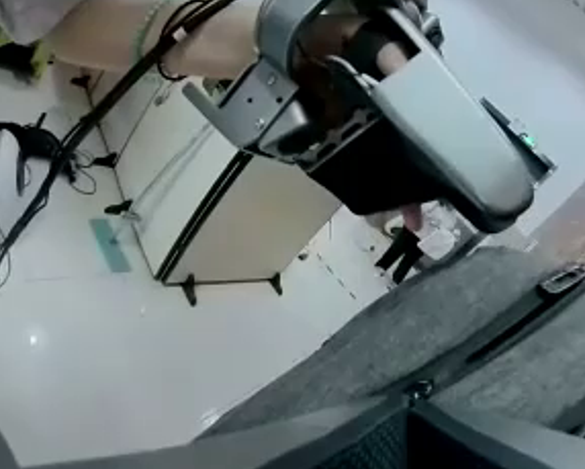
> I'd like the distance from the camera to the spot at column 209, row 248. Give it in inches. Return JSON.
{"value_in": 66.6}
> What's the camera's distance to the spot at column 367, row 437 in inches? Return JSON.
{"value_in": 3.1}
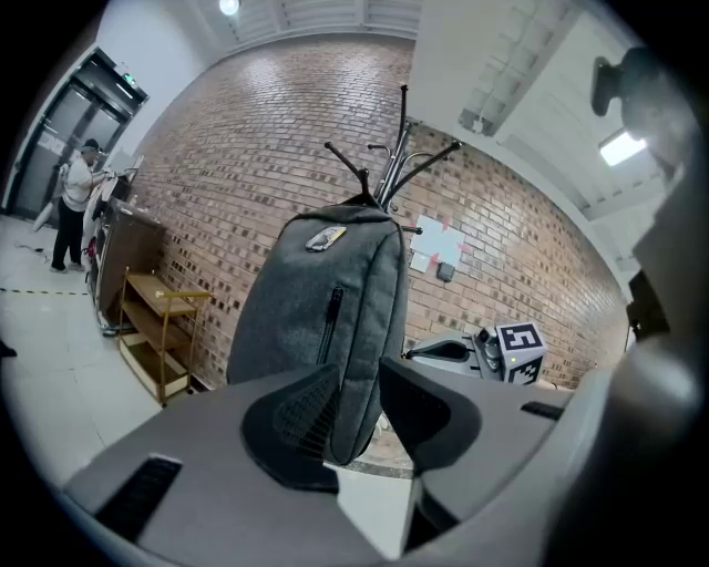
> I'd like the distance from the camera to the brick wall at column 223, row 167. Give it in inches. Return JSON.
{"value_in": 37.3}
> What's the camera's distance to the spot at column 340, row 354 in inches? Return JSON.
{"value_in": 7.9}
